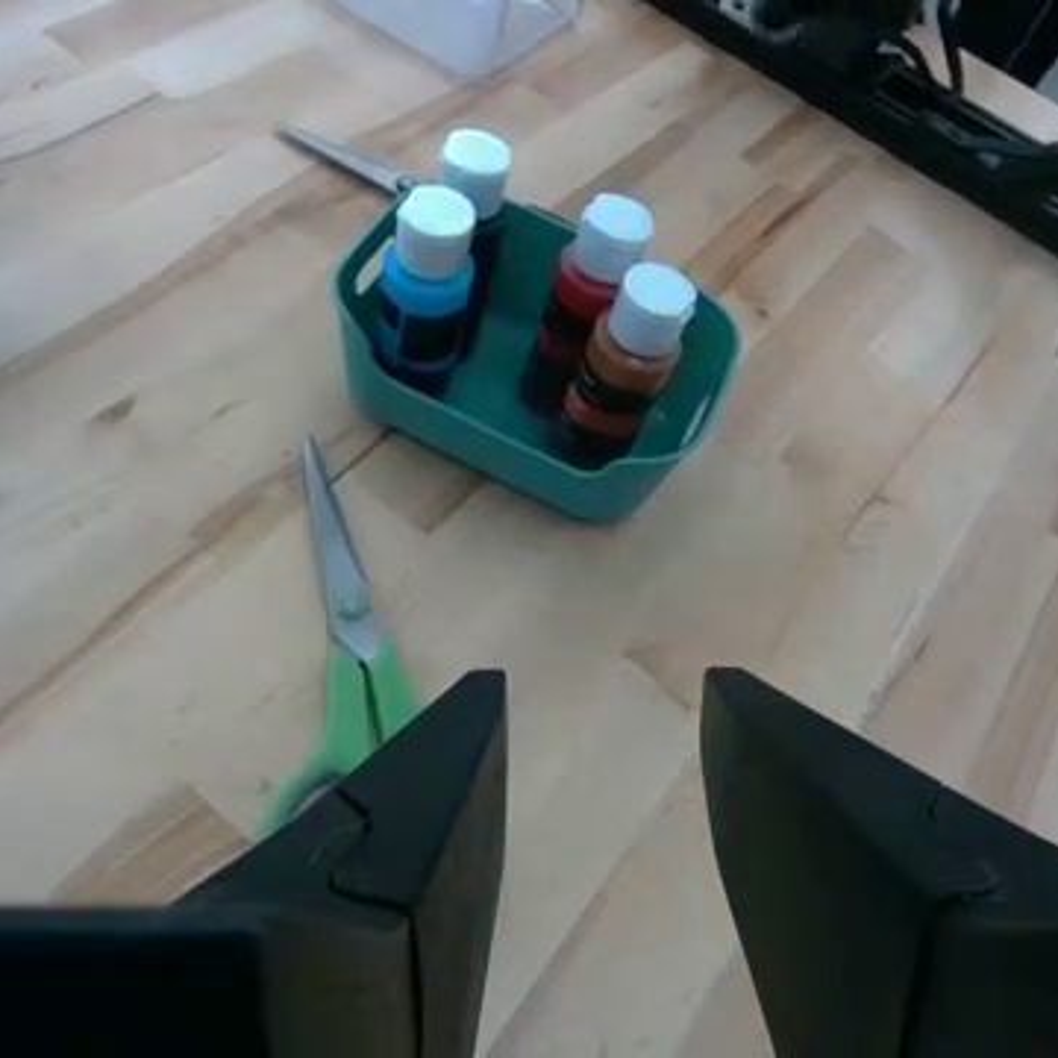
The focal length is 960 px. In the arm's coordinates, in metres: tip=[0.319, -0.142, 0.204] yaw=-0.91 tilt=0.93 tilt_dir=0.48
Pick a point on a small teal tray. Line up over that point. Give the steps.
Small teal tray: at (459, 427)
Going straight down, the gripper lands at: (392, 970)
Gap right in the image: about 0.010 m
Gap up in the image: about 0.191 m
Image right, in the arm's axes = (cos(yaw), sin(yaw)) = (cos(-0.91), sin(-0.91)) = (0.614, -0.790)
Image up, in the arm's axes = (-sin(yaw), cos(yaw)) = (0.790, 0.614)
Move = gap right * image right + gap up * image up = 0.010 * (0.614, -0.790) + 0.191 * (0.790, 0.614) = (0.157, 0.109) m
Goal = tip + move = (0.319, -0.142) + (0.157, 0.109) = (0.476, -0.033) m
Length of the move = sqrt(0.157^2 + 0.109^2) = 0.191 m
Lined up before the move (within 0.02 m)? 0.191 >= 0.02, so no
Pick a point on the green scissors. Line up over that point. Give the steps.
Green scissors: at (345, 630)
Going straight down, the gripper lands at: (392, 970)
Gap right in the image: about -0.025 m
Gap up in the image: about 0.113 m
Image right, in the arm's axes = (cos(yaw), sin(yaw)) = (cos(-0.91), sin(-0.91)) = (0.614, -0.790)
Image up, in the arm's axes = (-sin(yaw), cos(yaw)) = (0.790, 0.614)
Move = gap right * image right + gap up * image up = -0.025 * (0.614, -0.790) + 0.113 * (0.790, 0.614) = (0.074, 0.089) m
Goal = tip + move = (0.319, -0.142) + (0.074, 0.089) = (0.393, -0.053) m
Length of the move = sqrt(0.074^2 + 0.089^2) = 0.116 m
Lined up before the move (within 0.02 m)? 0.116 >= 0.02, so no
